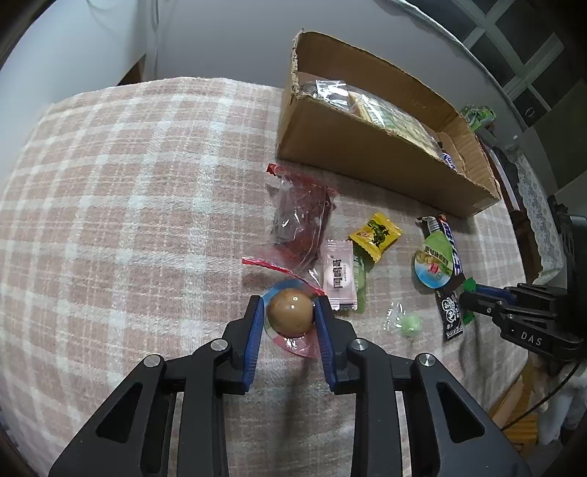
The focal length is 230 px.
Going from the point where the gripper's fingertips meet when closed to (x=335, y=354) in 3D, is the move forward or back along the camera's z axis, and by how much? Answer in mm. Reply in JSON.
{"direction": "back", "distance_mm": 55}

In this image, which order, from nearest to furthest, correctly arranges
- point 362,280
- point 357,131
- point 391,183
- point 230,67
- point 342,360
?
point 342,360 → point 357,131 → point 362,280 → point 391,183 → point 230,67

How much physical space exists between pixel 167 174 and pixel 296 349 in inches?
5.71

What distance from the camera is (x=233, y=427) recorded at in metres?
0.097

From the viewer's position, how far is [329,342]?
84 millimetres

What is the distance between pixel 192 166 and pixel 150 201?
40 mm

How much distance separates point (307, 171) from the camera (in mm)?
173

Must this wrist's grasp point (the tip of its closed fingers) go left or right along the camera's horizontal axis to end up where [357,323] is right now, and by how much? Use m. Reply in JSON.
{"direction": "right", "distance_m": 0.047}

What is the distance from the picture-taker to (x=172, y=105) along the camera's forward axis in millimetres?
160

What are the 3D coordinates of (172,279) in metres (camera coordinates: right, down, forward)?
(-0.069, 0.021, 0.120)

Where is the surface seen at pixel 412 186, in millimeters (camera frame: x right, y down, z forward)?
(112, -52, 180)

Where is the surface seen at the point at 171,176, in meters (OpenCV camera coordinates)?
(-0.083, -0.048, 0.140)

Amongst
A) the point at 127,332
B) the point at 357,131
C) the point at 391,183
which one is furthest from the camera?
the point at 391,183

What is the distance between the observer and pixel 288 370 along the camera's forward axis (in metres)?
0.119

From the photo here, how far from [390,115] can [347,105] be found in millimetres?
47

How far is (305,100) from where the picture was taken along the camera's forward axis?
113 mm

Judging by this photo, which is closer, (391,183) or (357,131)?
(357,131)

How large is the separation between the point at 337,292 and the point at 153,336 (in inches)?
4.54

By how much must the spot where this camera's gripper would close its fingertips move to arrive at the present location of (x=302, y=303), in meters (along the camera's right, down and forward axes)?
(0.007, -0.002, -0.011)

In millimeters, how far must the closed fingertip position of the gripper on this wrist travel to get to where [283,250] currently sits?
31

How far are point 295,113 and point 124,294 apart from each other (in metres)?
0.153

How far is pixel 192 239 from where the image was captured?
0.131 metres

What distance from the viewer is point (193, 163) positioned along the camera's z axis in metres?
0.148

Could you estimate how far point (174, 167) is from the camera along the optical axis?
142 mm

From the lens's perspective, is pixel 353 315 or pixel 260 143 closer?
pixel 353 315

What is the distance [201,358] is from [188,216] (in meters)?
0.095
